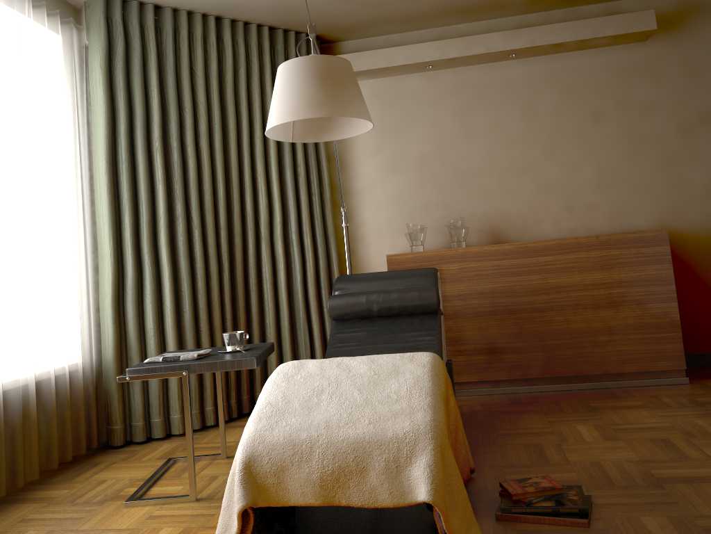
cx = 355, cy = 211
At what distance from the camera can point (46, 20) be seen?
10.3 ft

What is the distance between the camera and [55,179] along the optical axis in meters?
3.05

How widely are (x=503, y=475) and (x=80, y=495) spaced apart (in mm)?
1728

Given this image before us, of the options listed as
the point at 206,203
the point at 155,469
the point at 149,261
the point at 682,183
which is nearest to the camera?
the point at 155,469

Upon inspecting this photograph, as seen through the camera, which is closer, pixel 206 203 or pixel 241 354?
pixel 241 354

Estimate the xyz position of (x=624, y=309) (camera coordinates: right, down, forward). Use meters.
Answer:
(1.58, 0.57, 3.61)

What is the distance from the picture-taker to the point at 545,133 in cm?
419

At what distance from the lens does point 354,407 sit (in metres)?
1.88

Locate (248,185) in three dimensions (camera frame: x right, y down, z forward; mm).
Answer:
(-677, -162, 3868)

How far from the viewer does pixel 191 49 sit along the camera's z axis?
3752 mm

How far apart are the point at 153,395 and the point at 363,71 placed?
244 cm

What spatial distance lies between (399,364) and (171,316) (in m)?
1.77

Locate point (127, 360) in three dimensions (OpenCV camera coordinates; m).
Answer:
(-1.24, 0.81, 3.34)

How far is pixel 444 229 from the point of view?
4.25 meters

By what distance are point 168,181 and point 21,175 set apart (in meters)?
0.88

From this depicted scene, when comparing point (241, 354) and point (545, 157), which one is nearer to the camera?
point (241, 354)

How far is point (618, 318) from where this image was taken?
11.8ft

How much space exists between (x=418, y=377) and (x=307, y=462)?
17.7 inches

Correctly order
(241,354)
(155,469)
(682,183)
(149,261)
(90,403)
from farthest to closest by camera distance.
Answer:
(682,183)
(149,261)
(90,403)
(155,469)
(241,354)

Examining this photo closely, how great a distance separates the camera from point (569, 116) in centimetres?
417

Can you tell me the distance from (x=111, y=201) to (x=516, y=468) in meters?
2.41

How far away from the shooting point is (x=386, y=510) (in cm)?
210

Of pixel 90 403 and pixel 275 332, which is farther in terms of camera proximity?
pixel 275 332
